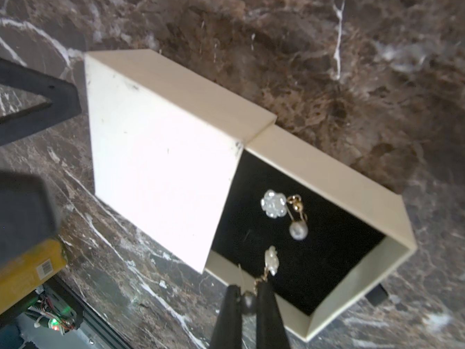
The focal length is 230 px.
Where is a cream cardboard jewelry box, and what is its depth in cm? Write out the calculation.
Position in the image: (192, 151)
Edges: (87, 96), (377, 284)
Size in the image = √((377 - 87)² + (284 - 96)²) = 346 px
True size ≈ 14.2 cm
Distance from the camera = focal length · true size / size in the image = 230 · 14.2 / 346 = 9.4 cm
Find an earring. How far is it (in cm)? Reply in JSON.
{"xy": [297, 228], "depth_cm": 10.1}
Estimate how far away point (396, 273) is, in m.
0.117
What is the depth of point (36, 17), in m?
0.159
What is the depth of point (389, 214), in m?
0.087
